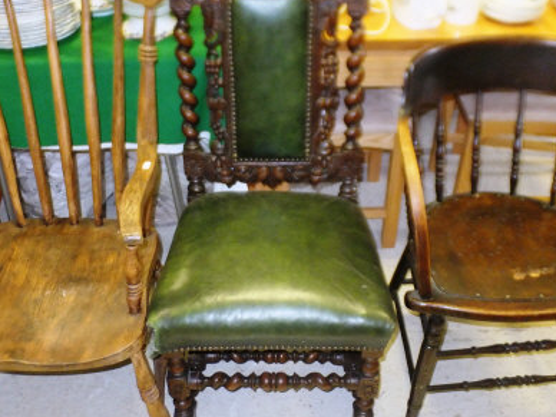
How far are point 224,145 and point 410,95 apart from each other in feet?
1.60

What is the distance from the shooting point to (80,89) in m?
1.64

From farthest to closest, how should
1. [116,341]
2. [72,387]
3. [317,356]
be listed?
1. [72,387]
2. [317,356]
3. [116,341]

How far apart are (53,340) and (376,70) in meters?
1.13

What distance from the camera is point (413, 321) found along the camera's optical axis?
2.01 metres

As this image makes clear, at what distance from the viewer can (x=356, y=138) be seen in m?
1.62

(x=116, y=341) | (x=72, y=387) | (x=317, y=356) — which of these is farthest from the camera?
(x=72, y=387)

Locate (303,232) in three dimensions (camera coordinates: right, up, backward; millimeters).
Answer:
(61, -59, -1504)

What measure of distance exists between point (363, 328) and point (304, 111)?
552mm

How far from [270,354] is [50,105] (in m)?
0.89

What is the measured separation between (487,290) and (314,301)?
1.34ft

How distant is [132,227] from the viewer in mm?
1212

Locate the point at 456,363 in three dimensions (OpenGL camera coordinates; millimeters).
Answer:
(537, -465, -1882)

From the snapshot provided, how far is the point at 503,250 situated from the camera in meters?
1.53

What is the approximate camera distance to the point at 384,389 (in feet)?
5.95

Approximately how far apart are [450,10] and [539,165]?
1.16m

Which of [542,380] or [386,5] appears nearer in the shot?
[542,380]

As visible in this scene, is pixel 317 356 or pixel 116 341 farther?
pixel 317 356

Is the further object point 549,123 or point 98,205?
point 549,123

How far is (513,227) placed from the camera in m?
1.60

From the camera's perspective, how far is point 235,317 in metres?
1.32

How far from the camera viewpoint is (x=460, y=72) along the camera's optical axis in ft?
5.06

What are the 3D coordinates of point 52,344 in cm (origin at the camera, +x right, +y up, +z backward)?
(-48, -29, -131)
